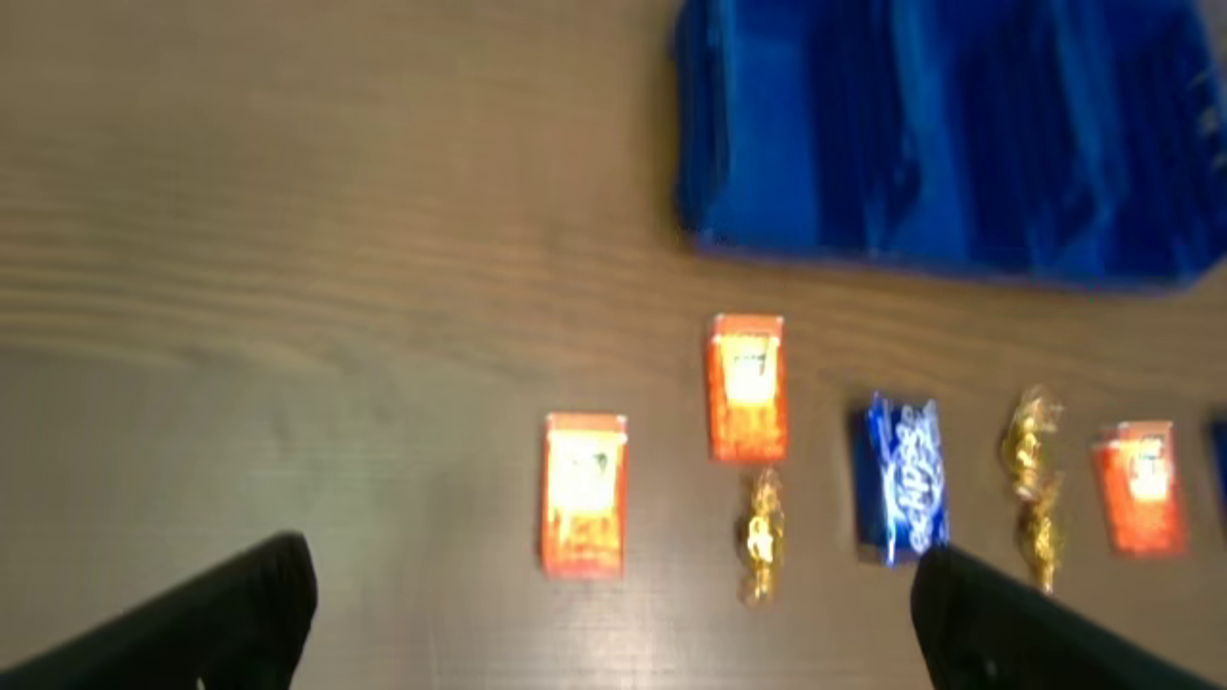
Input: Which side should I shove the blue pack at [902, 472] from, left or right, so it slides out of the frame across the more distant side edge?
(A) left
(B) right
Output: B
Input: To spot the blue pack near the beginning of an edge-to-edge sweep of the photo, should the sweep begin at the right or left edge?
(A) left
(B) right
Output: B
